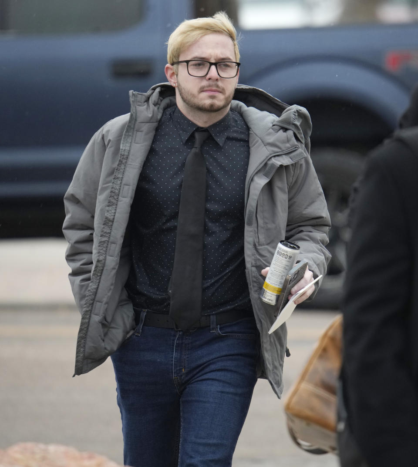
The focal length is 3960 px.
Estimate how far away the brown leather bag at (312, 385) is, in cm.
919.1
